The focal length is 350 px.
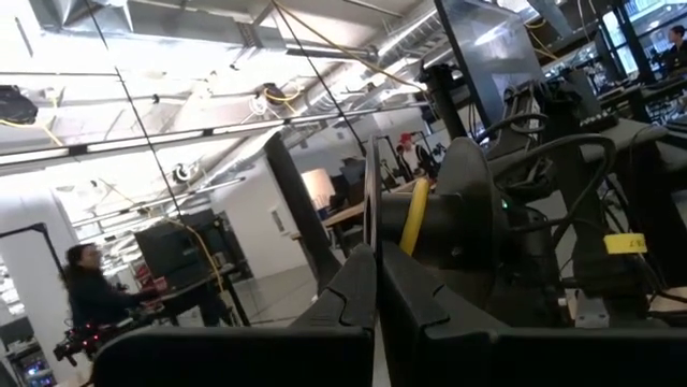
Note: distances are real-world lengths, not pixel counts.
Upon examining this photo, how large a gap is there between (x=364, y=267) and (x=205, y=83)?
407.2 cm

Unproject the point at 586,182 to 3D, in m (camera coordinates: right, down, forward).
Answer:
(0.378, -0.023, 0.542)

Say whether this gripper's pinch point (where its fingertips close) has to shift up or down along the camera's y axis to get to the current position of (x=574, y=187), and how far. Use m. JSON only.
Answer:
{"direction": "up", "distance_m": 0.034}

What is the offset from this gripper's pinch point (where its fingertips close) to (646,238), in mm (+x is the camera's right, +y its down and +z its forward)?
(715, 80, 720)

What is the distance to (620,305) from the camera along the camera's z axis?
526 millimetres

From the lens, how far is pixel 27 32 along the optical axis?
2.10m

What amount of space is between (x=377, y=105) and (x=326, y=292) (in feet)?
17.20

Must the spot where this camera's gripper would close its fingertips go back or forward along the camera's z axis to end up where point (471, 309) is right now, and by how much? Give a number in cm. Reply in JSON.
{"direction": "back", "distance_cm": 4.6}

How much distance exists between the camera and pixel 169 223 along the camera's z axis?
2.44 meters

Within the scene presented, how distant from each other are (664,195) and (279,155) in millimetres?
1653

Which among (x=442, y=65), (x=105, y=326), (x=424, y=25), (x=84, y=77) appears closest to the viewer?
(x=442, y=65)

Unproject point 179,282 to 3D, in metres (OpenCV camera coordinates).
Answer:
(-1.148, 0.587, 2.384)

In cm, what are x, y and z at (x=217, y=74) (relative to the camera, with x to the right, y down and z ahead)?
(-132.6, -125.5, 356.0)

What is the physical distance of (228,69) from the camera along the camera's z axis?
3.46m

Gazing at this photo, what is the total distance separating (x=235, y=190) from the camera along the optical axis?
4919 millimetres

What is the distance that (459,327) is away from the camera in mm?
58

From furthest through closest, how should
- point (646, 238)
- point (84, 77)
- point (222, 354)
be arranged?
point (84, 77) → point (646, 238) → point (222, 354)

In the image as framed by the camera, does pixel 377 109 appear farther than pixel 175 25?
Yes

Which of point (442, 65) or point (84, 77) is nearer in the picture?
point (442, 65)

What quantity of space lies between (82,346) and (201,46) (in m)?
2.35

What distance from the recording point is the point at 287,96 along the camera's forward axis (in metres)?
4.74

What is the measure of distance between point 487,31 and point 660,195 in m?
0.61

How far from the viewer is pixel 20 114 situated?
2.80 metres

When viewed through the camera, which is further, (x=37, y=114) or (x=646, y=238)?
(x=37, y=114)

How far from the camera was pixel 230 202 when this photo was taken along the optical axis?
492.0 cm

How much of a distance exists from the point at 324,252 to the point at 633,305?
1594 millimetres

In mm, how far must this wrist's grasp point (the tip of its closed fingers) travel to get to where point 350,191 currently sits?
3407
